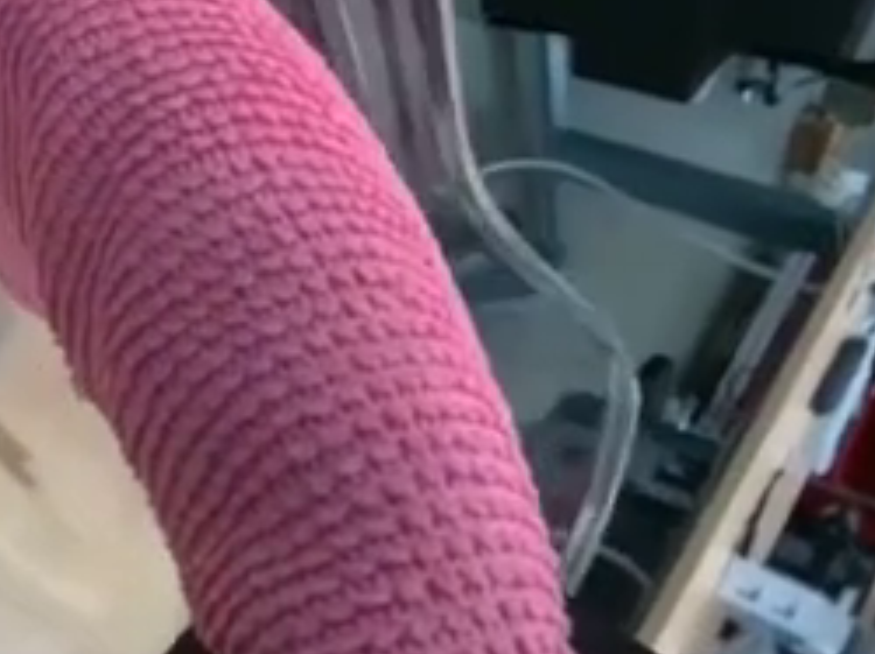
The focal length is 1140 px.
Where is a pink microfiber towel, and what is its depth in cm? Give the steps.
Position in the image: (183, 197)
Endpoints: (105, 412), (431, 241)
Size in the image = √((431 − 105)² + (412 − 241)²) = 368 px
Physical size ≈ 2.5 cm
Distance = focal length × physical size / size in the image = 1140 × 2.5 / 368 = 7.7 cm
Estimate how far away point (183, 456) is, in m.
0.071
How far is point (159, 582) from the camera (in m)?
0.286
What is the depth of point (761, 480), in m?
1.647
